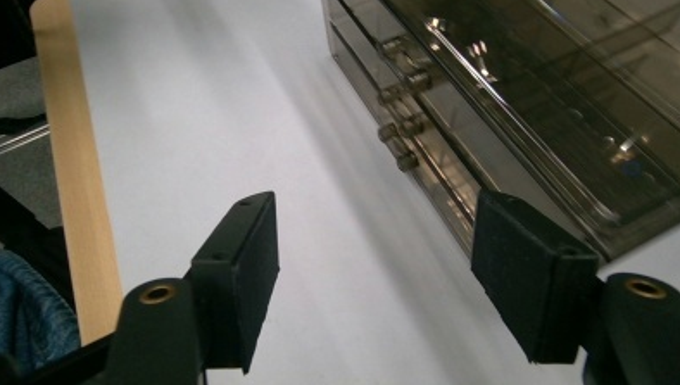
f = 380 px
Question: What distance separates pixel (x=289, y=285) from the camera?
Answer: around 0.224 m

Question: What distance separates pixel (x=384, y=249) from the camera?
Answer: around 0.227 m

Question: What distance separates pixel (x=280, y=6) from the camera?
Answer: around 0.343 m

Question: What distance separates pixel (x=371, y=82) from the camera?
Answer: around 0.245 m

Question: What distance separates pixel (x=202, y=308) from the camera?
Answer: around 0.068 m

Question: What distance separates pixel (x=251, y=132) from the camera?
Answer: around 0.281 m

